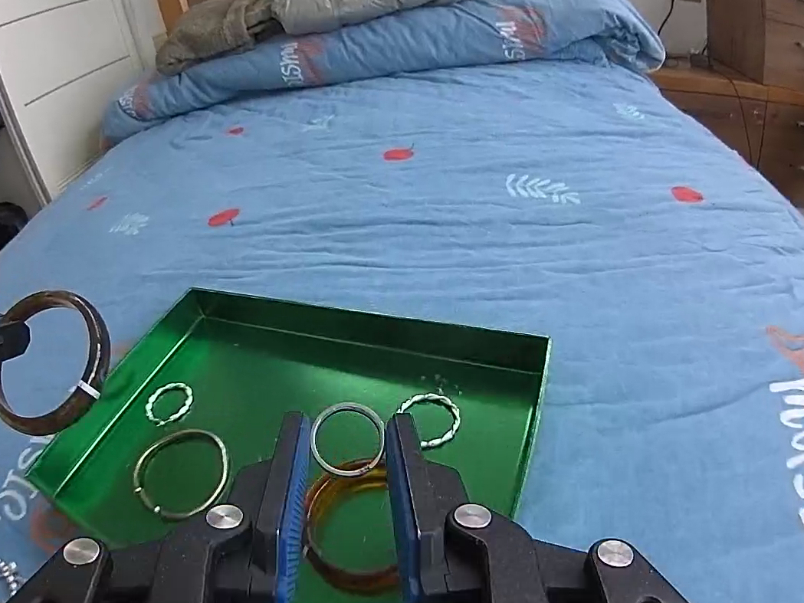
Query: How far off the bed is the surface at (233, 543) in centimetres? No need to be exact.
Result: around 17 centimetres
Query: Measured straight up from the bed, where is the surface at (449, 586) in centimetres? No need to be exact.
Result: around 16 centimetres
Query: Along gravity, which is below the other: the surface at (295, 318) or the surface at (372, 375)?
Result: the surface at (372, 375)
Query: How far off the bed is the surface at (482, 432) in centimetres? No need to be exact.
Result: around 0 centimetres
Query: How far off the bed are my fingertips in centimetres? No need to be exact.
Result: around 13 centimetres
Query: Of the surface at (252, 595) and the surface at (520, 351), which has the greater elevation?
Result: the surface at (252, 595)
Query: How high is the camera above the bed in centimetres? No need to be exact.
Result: around 24 centimetres
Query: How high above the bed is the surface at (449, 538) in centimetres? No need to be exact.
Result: around 16 centimetres
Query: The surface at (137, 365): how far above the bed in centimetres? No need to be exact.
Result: around 2 centimetres
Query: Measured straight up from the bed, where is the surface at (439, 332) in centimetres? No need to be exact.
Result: around 3 centimetres
